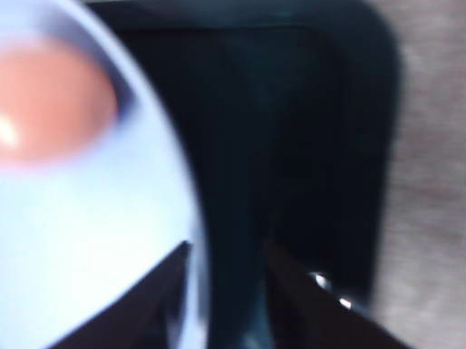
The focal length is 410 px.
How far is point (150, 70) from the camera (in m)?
0.138
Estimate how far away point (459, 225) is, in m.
0.108
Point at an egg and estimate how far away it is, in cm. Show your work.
Location: (31, 101)
Edge pixels: (14, 41), (41, 162)
Apparent span = sqrt((41 - 14)^2 + (162 - 41)^2) = 124 px
True span: about 3.8 cm
Distance = focal length * true span / apparent span = 410 * 3.8 / 124 = 12.6 cm
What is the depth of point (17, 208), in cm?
17.9
